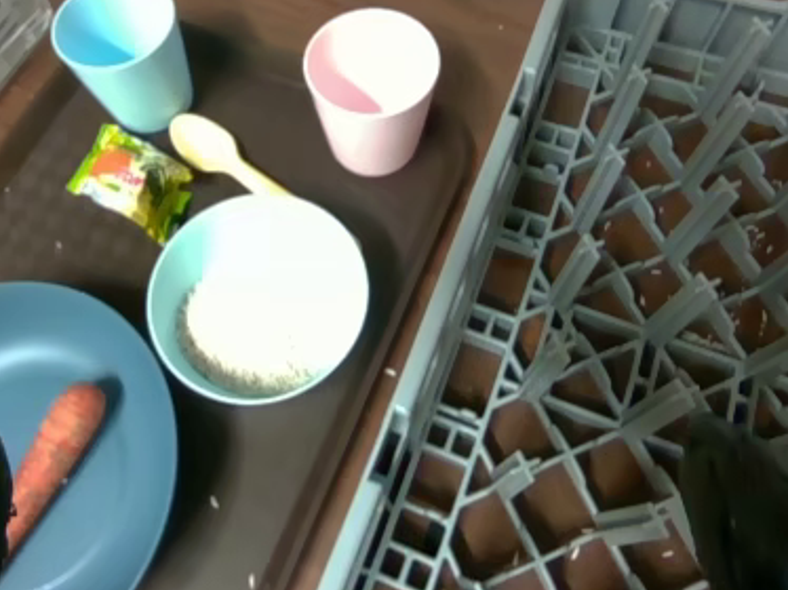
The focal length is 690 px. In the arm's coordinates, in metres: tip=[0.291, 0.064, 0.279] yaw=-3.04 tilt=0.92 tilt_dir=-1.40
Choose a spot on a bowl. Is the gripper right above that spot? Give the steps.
Bowl: at (264, 262)
Spot straight below the gripper: (386, 563)
Error right in the picture ≈ -0.068 m
Error up in the picture ≈ 0.163 m
Picture right, in the arm's axes = (cos(yaw), sin(yaw)) = (cos(-3.04), sin(-3.04)) = (-0.995, -0.101)
Picture up, in the arm's axes = (-sin(yaw), cos(yaw)) = (0.101, -0.995)
Move = error right × picture right + error up × picture up = -0.068 × (-0.995, -0.101) + 0.163 × (0.101, -0.995) = (0.084, -0.155) m
Goal = tip + move = (0.291, 0.064) + (0.084, -0.155) = (0.375, -0.091) m
Distance to move = √(0.084² + (-0.155)²) = 0.176 m
Lined up (within 0.02 m)? 0.176 ≥ 0.02, so no
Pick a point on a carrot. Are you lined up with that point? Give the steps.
Carrot: at (72, 420)
Spot straight below the gripper: (386, 563)
Error right in the picture ≈ -0.165 m
Error up in the picture ≈ 0.068 m
Picture right, in the arm's axes = (cos(yaw), sin(yaw)) = (cos(-3.04), sin(-3.04)) = (-0.995, -0.101)
Picture up, in the arm's axes = (-sin(yaw), cos(yaw)) = (0.101, -0.995)
Move = error right × picture right + error up × picture up = -0.165 × (-0.995, -0.101) + 0.068 × (0.101, -0.995) = (0.171, -0.051) m
Goal = tip + move = (0.291, 0.064) + (0.171, -0.051) = (0.462, 0.013) m
Distance to move = √(0.171² + (-0.051)²) = 0.178 m
Lined up (within 0.02 m)? 0.178 ≥ 0.02, so no
